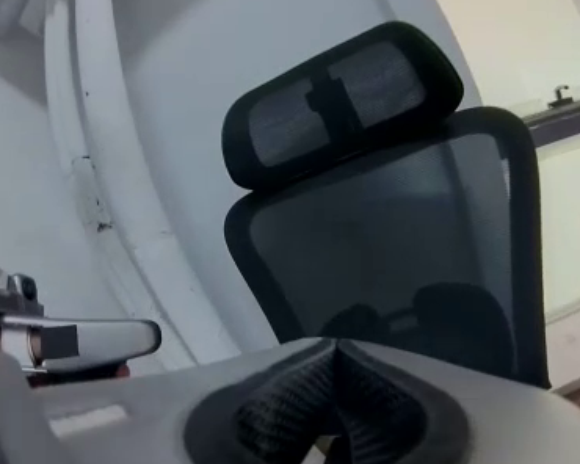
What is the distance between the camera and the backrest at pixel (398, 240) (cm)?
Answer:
32.3 cm
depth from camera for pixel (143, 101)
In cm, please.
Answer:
58.9 cm
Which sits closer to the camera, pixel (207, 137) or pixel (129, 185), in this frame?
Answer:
pixel (129, 185)
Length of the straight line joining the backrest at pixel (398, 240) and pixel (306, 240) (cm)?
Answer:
14.9 cm
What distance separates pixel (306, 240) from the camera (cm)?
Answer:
39.1 cm
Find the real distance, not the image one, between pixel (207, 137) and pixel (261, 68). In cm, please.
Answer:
20.6 cm
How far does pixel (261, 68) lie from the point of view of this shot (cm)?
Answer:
46.1 cm
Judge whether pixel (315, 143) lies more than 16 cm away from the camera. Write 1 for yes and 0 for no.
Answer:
1
